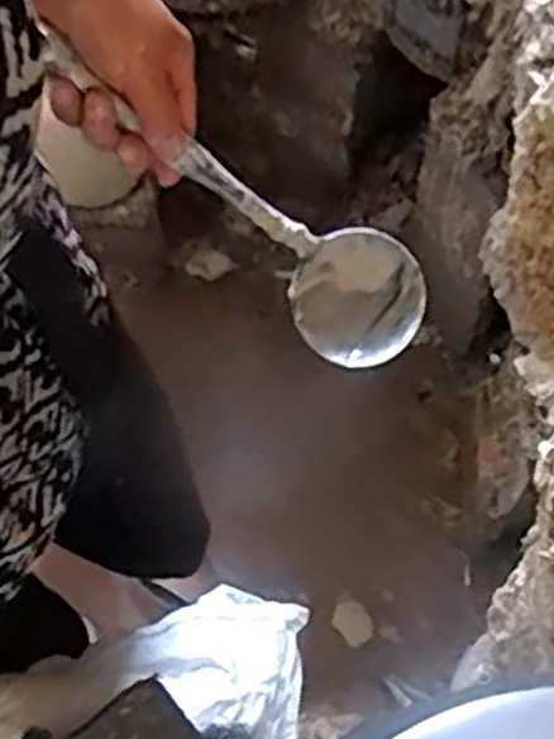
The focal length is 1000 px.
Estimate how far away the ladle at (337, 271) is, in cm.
65.1
